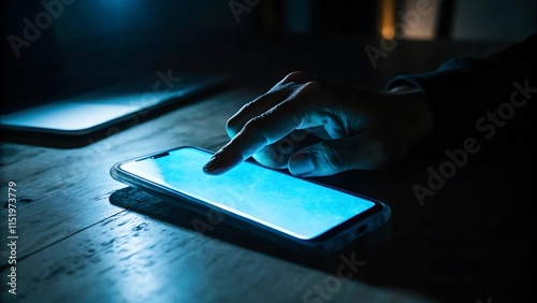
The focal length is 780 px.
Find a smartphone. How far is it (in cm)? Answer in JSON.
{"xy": [257, 200], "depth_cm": 42.3}
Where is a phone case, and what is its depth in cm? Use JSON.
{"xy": [262, 230], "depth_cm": 39.6}
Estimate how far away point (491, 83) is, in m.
0.541
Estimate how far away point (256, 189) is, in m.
0.438
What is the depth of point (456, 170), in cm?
47.5
